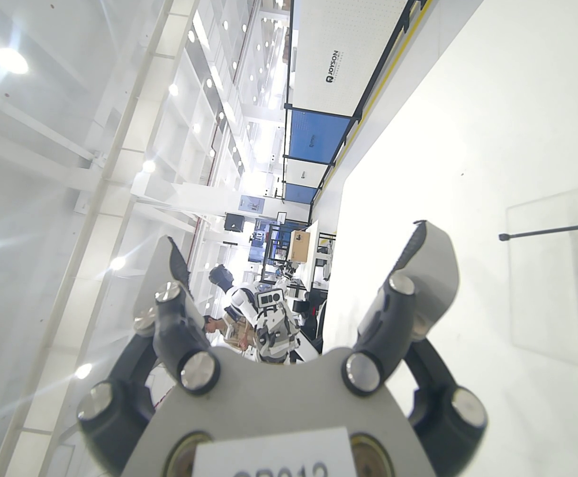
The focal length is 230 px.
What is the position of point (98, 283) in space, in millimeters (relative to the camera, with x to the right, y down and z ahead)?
(-2950, 682, 3323)

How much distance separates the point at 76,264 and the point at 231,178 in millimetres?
3710

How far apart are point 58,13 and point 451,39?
4.26m

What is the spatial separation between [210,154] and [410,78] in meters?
5.12

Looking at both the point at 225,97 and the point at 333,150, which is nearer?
the point at 333,150

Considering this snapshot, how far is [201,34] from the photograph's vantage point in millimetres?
4252

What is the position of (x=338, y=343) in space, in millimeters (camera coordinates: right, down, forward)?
(142, 288, 612)

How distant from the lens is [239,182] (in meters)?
5.88

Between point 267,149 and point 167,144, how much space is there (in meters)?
2.42

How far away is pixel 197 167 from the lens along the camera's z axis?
526.9 cm

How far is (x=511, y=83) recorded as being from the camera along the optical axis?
0.20 metres

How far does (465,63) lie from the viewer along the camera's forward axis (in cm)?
26.4

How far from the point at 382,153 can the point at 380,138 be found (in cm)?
5.8

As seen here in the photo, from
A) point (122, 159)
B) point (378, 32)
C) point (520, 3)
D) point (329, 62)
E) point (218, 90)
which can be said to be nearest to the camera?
point (520, 3)

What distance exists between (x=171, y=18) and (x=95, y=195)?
356.1 centimetres

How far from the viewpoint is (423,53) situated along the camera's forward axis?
1.50 metres

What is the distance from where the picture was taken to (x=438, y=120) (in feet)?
0.99

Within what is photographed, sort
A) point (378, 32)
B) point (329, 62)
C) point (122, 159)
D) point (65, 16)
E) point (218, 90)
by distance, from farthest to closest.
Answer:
point (218, 90) → point (122, 159) → point (65, 16) → point (329, 62) → point (378, 32)

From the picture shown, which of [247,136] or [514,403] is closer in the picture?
[514,403]

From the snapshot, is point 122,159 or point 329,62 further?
point 122,159

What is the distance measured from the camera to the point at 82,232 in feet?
10.54

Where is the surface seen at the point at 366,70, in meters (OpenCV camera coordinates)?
(0.865, -1.855, 2.216)

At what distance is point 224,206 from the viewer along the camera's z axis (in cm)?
446.3
